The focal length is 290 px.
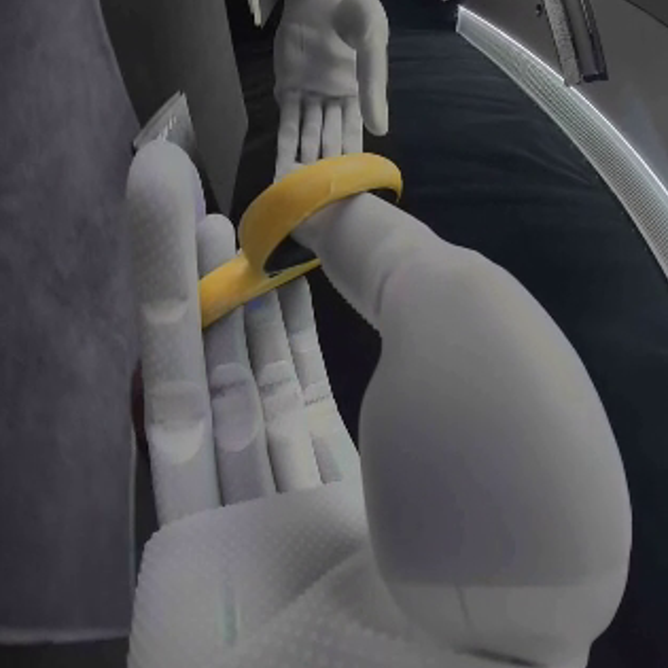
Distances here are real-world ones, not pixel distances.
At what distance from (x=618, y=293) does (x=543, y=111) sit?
1085mm

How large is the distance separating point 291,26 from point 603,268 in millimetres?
1197

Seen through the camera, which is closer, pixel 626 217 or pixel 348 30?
pixel 348 30

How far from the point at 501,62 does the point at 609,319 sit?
1.645 metres

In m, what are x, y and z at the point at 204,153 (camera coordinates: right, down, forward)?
(-0.200, -0.214, 0.380)

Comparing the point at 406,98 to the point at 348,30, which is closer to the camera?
the point at 348,30

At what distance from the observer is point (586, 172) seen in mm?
972

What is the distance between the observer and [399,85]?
133.1cm

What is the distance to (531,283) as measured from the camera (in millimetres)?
775

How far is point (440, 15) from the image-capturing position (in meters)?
1.672

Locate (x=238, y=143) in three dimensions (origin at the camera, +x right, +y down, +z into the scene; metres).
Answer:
(-0.212, -0.324, 0.550)

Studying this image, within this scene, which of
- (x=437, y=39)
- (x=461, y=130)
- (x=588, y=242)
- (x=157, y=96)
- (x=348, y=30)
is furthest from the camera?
(x=437, y=39)

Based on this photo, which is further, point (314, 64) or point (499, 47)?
point (499, 47)

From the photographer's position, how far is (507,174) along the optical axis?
38.71 inches

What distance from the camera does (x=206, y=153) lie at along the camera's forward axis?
0.386 meters

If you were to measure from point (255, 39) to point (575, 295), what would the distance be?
2.381m

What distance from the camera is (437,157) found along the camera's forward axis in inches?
41.33

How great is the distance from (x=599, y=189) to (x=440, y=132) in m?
0.831

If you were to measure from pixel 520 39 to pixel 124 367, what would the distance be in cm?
221.5

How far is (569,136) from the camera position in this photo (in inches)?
42.18

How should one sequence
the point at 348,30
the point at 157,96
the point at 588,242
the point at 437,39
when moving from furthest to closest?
the point at 437,39, the point at 588,242, the point at 157,96, the point at 348,30

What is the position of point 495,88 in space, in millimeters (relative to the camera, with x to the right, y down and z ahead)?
(941, -1222, 1311)

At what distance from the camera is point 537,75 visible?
1145mm
